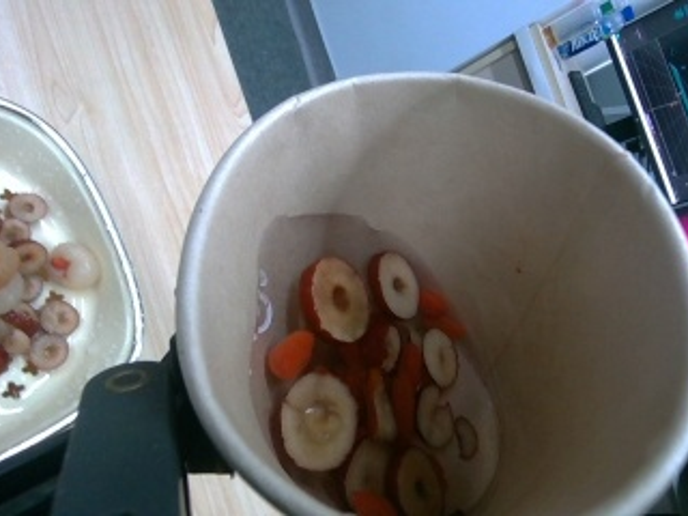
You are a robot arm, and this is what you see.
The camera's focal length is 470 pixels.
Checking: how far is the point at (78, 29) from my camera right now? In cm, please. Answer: 38.2 centimetres
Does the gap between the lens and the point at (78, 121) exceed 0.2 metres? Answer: Yes
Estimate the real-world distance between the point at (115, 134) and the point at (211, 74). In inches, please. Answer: 5.5 inches
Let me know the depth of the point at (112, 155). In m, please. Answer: 0.373 metres
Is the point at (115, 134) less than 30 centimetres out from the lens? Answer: No
